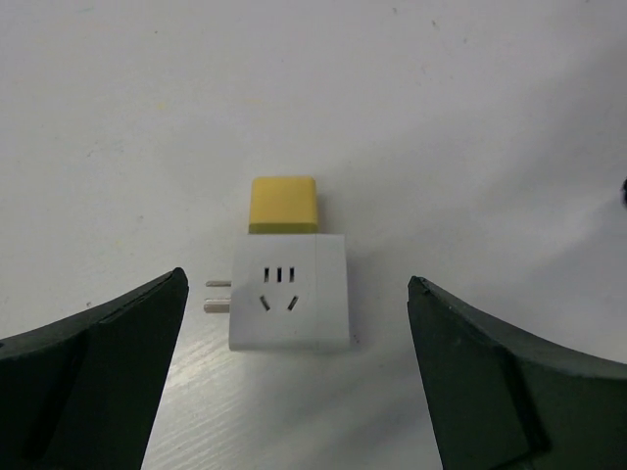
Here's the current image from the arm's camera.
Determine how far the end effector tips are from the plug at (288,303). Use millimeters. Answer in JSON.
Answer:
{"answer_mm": 43}
